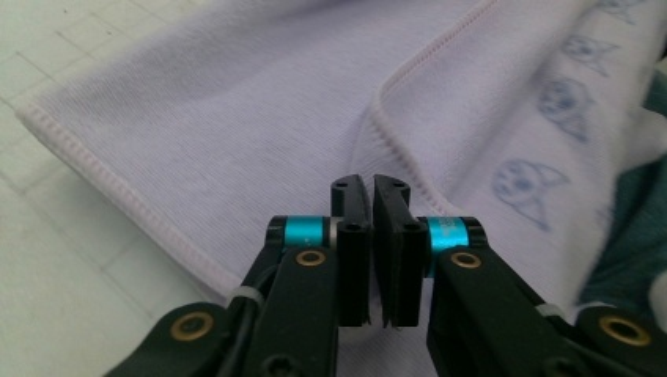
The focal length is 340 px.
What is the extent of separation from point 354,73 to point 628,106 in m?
0.131

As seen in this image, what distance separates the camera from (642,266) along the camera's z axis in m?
0.255

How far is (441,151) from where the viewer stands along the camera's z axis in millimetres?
126

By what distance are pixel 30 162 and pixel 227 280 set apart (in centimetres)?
10.5

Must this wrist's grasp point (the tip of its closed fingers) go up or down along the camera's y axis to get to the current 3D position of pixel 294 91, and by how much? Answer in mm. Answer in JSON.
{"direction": "up", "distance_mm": 50}

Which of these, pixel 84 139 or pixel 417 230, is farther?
pixel 84 139

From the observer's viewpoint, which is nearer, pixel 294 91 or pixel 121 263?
pixel 121 263

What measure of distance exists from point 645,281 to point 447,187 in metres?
0.236

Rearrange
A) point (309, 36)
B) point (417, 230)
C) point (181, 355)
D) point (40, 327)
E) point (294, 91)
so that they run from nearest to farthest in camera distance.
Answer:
point (181, 355) → point (417, 230) → point (40, 327) → point (294, 91) → point (309, 36)

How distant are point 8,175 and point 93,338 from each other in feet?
0.250

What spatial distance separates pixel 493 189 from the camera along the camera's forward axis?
0.131 meters

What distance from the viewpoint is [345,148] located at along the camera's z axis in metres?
0.130

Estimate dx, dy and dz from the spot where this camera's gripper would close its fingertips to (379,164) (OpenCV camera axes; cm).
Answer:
(0.7, -1.6, 0.6)

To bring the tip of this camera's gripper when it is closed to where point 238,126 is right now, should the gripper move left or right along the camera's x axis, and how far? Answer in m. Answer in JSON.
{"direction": "left", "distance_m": 0.047}

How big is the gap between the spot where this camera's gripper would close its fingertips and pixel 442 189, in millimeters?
28

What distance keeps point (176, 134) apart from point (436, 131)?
0.323 feet

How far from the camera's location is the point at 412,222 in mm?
80

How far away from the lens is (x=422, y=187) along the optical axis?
113 millimetres

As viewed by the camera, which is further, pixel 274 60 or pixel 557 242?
pixel 274 60

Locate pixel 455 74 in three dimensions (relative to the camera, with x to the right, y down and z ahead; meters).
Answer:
(0.058, -0.054, 0.162)

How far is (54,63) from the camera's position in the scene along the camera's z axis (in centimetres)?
15.8

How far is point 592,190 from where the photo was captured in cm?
13.4

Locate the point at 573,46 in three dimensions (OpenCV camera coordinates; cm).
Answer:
(12.6, -7.5, 17.8)

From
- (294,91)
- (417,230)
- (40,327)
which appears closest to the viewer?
(417,230)

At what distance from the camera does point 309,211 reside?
0.110 m

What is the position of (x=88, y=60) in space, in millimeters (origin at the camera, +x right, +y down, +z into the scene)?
(-116, -61, 161)

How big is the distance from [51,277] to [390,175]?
0.386 ft
